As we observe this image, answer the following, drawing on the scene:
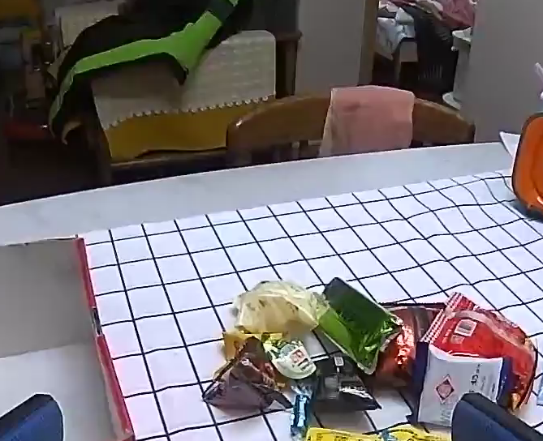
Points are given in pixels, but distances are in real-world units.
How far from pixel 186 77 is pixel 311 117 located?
3.426 ft

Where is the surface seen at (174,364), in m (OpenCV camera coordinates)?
(-0.081, 0.120, 0.496)

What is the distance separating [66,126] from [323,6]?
43.17 inches

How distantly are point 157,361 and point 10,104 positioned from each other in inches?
111.29

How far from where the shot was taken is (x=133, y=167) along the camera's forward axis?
7.371ft

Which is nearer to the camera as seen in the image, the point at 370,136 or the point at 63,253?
the point at 63,253

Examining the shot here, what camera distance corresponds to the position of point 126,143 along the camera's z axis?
2162 mm

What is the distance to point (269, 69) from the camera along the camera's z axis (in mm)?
2221

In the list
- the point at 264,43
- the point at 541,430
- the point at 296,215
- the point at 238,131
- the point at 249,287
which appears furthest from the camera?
the point at 264,43

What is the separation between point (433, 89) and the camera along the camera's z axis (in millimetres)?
3655

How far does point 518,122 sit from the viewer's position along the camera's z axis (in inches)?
52.33

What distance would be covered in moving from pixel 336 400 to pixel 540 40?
1.09 meters

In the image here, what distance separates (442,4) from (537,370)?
11.575 feet

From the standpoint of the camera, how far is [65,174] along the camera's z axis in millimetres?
2355

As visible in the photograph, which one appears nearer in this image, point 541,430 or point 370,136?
point 541,430

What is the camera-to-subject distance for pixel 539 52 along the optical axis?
1228mm

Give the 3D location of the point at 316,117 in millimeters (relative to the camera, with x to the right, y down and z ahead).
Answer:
(76, -176, 1027)

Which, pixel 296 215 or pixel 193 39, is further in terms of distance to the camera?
pixel 193 39

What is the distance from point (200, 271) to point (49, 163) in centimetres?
205.0

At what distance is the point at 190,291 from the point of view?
58.6 cm

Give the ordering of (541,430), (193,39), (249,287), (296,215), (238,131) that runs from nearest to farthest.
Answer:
(541,430)
(249,287)
(296,215)
(238,131)
(193,39)

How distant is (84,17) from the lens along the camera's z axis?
250.8 centimetres

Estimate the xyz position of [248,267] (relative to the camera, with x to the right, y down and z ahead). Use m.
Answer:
(-0.023, 0.048, 0.625)
